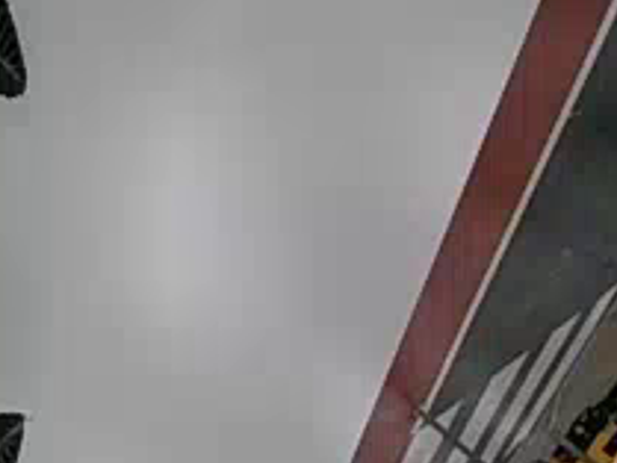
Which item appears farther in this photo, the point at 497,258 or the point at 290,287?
the point at 497,258

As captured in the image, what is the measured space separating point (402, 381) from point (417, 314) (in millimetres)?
497

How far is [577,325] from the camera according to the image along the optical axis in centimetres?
544.5

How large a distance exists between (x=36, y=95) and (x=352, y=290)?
294 millimetres

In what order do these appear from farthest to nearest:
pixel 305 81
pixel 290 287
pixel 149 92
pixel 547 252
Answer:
pixel 547 252 > pixel 290 287 > pixel 305 81 > pixel 149 92

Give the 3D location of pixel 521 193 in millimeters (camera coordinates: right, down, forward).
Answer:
(975, -174, 3000)

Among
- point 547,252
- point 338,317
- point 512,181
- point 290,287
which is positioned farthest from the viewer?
point 547,252

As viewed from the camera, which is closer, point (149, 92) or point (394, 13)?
point (149, 92)

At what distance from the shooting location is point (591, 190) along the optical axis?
12.268 ft

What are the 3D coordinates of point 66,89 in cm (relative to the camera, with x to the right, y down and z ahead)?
(-8.9, -5.2, 23.1)

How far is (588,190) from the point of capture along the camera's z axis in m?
3.679

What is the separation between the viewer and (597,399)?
27.689ft

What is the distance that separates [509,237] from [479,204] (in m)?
0.493

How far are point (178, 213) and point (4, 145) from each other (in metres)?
0.095

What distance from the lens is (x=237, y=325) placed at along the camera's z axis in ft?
1.284

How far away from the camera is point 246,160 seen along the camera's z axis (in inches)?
12.62

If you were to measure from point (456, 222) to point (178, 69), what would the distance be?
2515mm

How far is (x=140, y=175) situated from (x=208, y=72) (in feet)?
0.175

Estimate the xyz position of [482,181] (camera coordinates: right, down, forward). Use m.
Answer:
(0.704, -0.202, 2.641)

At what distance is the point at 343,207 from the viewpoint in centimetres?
40.5

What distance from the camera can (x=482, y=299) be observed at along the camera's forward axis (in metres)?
3.363

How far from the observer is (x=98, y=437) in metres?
0.353

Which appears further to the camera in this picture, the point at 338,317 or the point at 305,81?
the point at 338,317
